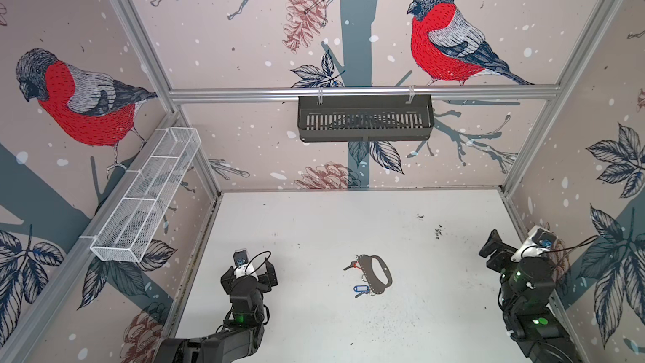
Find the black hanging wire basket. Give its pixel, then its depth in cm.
(344, 118), 110.7 cm
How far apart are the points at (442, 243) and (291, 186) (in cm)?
64.7
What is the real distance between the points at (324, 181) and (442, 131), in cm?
49.6
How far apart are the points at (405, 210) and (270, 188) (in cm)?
56.9
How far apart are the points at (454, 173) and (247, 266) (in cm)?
88.9
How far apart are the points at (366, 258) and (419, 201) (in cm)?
35.2
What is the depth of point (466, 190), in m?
1.271
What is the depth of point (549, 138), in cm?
103.1
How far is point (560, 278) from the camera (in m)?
0.972
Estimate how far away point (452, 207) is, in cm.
118.6
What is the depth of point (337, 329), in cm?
88.7
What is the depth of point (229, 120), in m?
1.064
